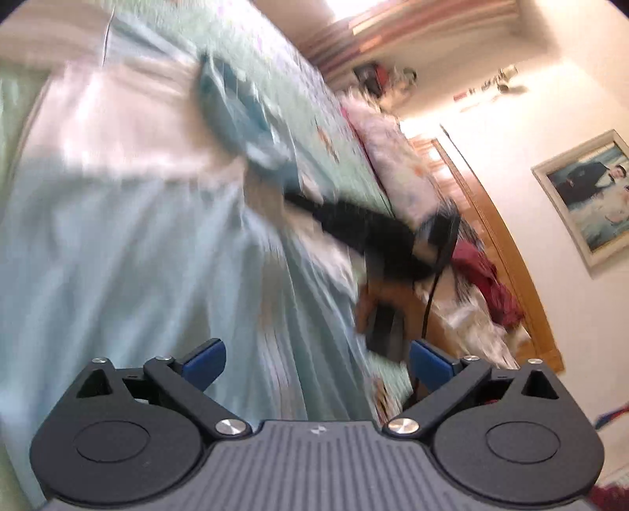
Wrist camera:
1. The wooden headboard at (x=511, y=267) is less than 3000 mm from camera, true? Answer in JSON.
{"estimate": true}
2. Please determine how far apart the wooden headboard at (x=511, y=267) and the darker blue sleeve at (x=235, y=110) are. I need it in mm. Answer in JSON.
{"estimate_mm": 1484}
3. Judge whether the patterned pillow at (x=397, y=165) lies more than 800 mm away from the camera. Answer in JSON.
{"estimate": true}
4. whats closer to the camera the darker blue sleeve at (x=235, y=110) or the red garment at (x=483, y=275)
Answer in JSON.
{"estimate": "darker blue sleeve"}
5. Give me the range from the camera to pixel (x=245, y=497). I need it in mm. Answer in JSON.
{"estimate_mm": 39}
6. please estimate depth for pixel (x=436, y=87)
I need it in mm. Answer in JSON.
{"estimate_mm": 2033}
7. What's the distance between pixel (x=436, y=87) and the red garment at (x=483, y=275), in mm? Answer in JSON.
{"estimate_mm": 1978}
